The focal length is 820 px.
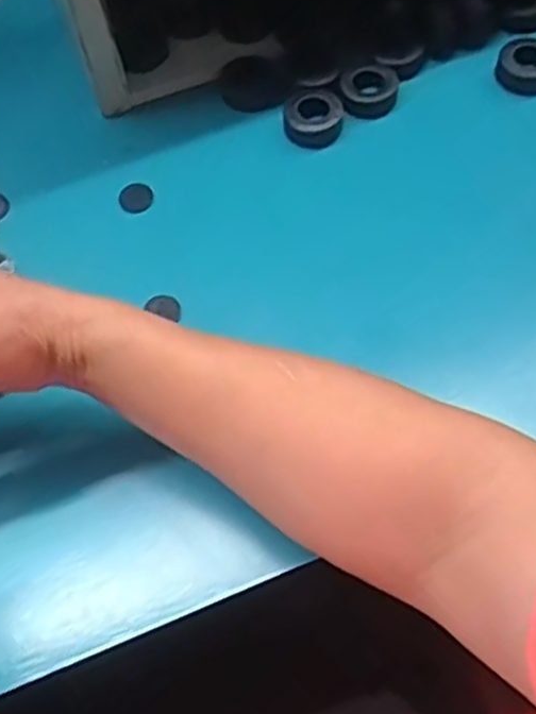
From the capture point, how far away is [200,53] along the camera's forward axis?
0.580 meters

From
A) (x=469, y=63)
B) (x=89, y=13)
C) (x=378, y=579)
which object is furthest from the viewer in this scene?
(x=469, y=63)

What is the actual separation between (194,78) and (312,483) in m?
0.345

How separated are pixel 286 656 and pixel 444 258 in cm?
40.3

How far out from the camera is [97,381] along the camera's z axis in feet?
1.203

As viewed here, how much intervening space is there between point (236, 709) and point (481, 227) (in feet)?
1.468

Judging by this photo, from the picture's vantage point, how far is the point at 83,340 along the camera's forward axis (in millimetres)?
360

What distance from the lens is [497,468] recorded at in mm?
338

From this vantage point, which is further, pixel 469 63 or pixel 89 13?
pixel 469 63

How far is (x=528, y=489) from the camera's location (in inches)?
13.10

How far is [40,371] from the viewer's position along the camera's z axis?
363mm

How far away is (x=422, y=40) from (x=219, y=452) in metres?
0.349

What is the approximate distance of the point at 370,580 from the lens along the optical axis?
0.366 metres

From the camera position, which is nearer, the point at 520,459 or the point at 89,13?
the point at 520,459

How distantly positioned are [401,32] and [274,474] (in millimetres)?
364

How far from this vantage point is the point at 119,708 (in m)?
0.532

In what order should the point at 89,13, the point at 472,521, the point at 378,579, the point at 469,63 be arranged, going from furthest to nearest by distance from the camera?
the point at 469,63, the point at 89,13, the point at 378,579, the point at 472,521

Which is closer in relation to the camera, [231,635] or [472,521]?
[472,521]

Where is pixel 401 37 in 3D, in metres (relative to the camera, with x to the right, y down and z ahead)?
(0.091, -0.220, 0.580)

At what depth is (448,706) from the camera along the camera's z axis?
1.645 feet

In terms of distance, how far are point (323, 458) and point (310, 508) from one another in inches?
0.99

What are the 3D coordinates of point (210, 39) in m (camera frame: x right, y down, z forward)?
(-0.041, -0.222, 0.582)

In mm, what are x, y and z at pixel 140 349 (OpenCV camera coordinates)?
(-56, -3, 361)
